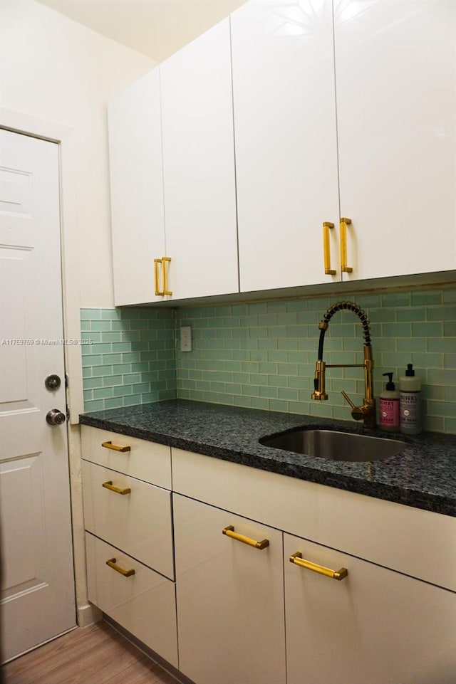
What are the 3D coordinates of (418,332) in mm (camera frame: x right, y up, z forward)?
(638, 33, 1526)

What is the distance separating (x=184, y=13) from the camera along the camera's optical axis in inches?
77.8

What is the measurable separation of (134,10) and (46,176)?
2.64 feet

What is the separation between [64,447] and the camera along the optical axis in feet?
6.61

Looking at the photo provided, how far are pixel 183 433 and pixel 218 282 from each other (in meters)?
0.56

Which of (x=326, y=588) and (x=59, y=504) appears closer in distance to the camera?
(x=326, y=588)

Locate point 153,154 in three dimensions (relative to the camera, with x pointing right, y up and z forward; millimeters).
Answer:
(-310, 781, 1900)

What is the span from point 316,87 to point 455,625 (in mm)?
1401

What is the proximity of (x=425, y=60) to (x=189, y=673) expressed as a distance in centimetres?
198

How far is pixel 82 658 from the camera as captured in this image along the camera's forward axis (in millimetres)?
1838

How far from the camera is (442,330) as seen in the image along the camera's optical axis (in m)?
1.47

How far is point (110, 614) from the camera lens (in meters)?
1.93

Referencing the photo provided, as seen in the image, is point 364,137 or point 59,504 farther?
point 59,504

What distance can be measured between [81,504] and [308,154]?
5.68ft

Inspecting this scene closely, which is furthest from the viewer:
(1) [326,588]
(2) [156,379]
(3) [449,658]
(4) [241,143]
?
(2) [156,379]

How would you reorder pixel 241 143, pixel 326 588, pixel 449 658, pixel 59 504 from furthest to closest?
pixel 59 504 → pixel 241 143 → pixel 326 588 → pixel 449 658

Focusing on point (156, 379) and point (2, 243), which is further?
point (156, 379)

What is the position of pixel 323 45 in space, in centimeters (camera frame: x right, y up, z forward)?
(27, 85, 131)

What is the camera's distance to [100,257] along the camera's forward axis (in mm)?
2135

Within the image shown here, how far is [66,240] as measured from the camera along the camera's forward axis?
2.00 m

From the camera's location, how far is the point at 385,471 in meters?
1.09

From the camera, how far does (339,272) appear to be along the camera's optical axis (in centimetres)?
132

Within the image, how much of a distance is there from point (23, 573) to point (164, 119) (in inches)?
76.6
